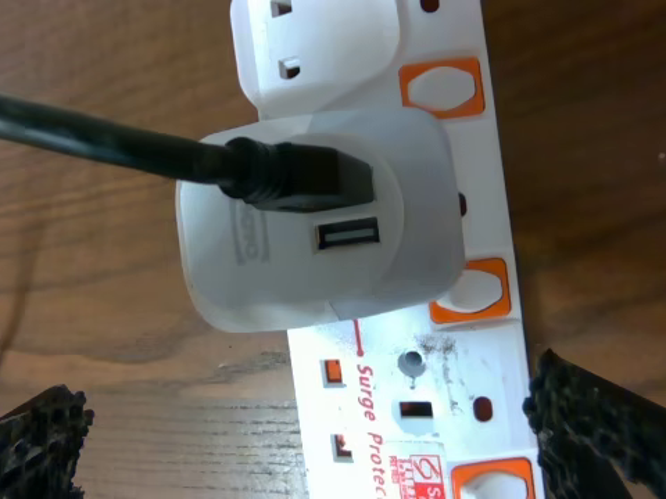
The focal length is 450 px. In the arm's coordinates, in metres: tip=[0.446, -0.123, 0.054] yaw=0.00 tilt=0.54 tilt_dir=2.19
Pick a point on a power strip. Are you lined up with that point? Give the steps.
Power strip: at (412, 373)
Where the gripper would land: (331, 367)
Gap right in the picture ≈ 0.023 m
Gap up in the picture ≈ 0.000 m
Picture right, in the arm's axes = (cos(yaw), sin(yaw)) = (cos(0.00), sin(0.00)) = (1.000, 0.000)
Picture up, in the arm's axes = (-sin(yaw), cos(yaw)) = (0.000, 1.000)
Move = gap right × picture right + gap up × picture up = 0.023 × (1.000, 0.000) + 0.000 × (0.000, 1.000) = (0.023, 0.000) m
Target = tip + move = (0.446, -0.123) + (0.023, 0.000) = (0.469, -0.123) m
Distance to move = √(0.023² + 0.000²) = 0.023 m
Lined up (within 0.02 m)? 0.023 ≥ 0.02, so no
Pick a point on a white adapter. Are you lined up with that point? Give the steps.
White adapter: at (286, 270)
Where the gripper would land: (331, 367)
Gap right in the picture ≈ -0.001 m
Gap up in the picture ≈ 0.030 m
Picture right, in the arm's axes = (cos(yaw), sin(yaw)) = (cos(0.00), sin(0.00)) = (1.000, 0.000)
Picture up, in the arm's axes = (-sin(yaw), cos(yaw)) = (0.000, 1.000)
Move = gap right × picture right + gap up × picture up = -0.001 × (1.000, 0.000) + 0.030 × (0.000, 1.000) = (-0.001, 0.030) m
Target = tip + move = (0.446, -0.123) + (-0.001, 0.030) = (0.445, -0.093) m
Distance to move = √((-0.001)² + 0.030²) = 0.030 m
Lined up (within 0.02 m)? 0.030 ≥ 0.02, so no
